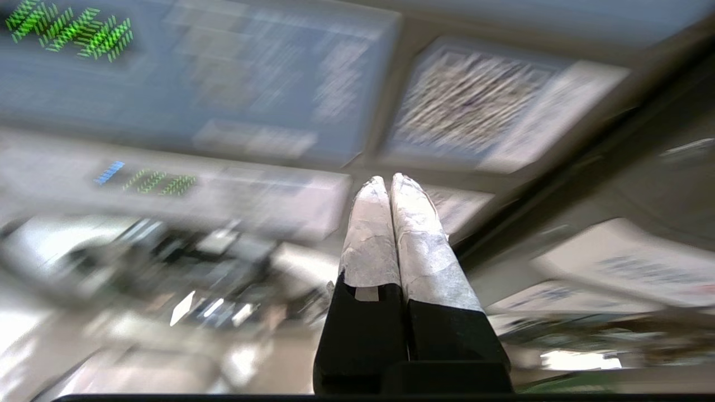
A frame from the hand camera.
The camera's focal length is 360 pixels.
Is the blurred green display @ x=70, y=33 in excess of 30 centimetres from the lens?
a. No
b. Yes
a. No
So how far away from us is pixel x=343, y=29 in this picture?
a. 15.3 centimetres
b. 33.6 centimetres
a. 15.3 centimetres
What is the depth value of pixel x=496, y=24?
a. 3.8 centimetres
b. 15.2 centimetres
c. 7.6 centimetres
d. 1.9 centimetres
b. 15.2 centimetres
